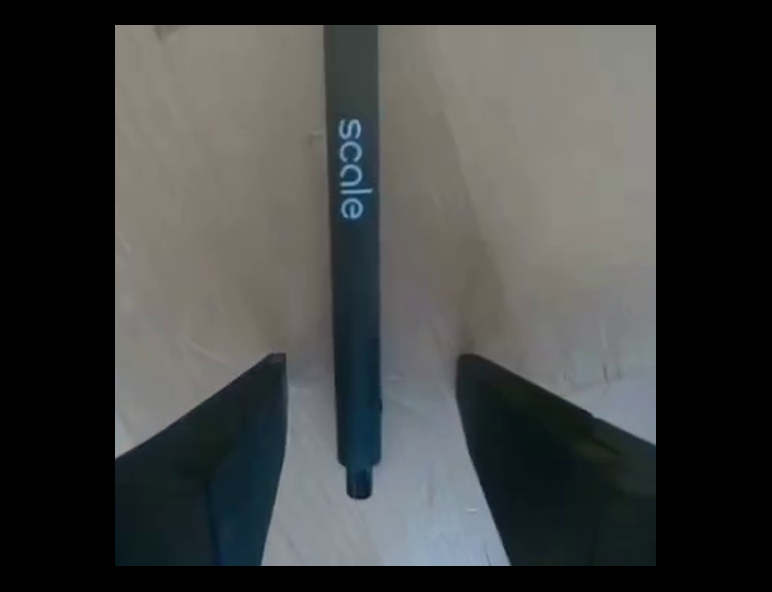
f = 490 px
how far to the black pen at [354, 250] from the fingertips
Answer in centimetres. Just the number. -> 3.1
